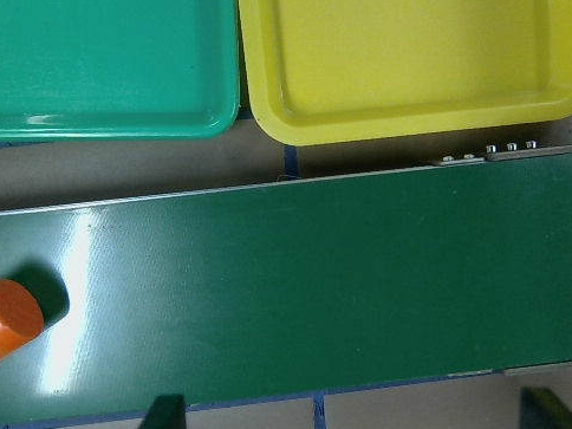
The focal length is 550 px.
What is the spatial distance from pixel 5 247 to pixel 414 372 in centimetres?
30.1

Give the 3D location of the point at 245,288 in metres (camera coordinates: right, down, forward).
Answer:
(-0.029, 0.052, 0.390)

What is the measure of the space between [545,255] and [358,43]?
0.693ft

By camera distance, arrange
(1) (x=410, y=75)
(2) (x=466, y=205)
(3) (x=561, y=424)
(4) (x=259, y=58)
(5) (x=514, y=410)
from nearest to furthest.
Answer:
(3) (x=561, y=424) → (2) (x=466, y=205) → (4) (x=259, y=58) → (1) (x=410, y=75) → (5) (x=514, y=410)

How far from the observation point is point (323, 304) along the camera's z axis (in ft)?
1.281

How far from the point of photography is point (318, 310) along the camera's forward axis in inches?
15.39

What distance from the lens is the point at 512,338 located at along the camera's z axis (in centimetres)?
39.1

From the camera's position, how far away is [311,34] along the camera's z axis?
0.425 m

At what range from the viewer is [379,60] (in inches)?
16.84

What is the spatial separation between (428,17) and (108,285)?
1.026 ft

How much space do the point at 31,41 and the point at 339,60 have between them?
0.238 meters

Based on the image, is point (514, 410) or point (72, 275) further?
point (514, 410)

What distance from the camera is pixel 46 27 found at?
0.427 m

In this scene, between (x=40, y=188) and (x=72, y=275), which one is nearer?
(x=72, y=275)

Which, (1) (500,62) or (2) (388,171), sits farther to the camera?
(1) (500,62)

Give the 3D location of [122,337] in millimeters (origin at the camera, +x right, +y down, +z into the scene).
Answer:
(-116, 87, 397)

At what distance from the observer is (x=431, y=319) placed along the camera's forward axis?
39.0cm

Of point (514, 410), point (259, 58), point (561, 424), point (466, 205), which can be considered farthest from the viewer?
point (514, 410)

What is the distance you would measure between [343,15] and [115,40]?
0.177m

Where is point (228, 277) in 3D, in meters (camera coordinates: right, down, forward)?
(-0.040, 0.044, 0.389)

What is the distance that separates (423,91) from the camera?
1.414 ft

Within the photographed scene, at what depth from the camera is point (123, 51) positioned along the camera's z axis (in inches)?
16.87

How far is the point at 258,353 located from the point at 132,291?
3.89 inches
